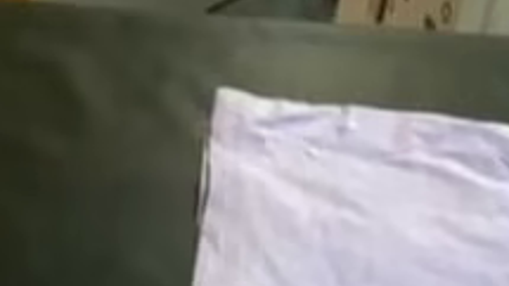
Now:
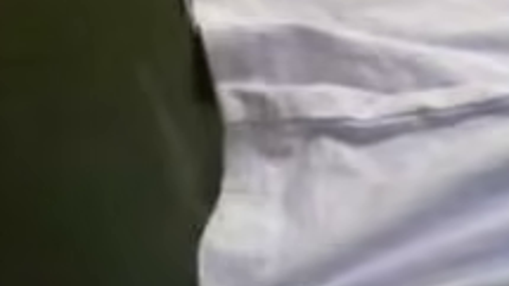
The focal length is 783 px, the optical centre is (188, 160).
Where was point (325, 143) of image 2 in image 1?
out of view
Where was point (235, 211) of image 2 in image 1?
out of view
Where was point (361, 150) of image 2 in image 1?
out of view
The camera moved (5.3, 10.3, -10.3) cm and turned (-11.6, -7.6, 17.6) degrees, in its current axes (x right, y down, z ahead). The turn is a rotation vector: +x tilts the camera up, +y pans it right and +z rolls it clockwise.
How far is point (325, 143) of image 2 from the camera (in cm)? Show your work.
In image 1: out of view, so can't triangulate
Depth by eye ≈ 28.5 cm
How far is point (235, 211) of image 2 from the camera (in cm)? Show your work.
In image 1: out of view, so can't triangulate
Depth by eye ≈ 27.8 cm
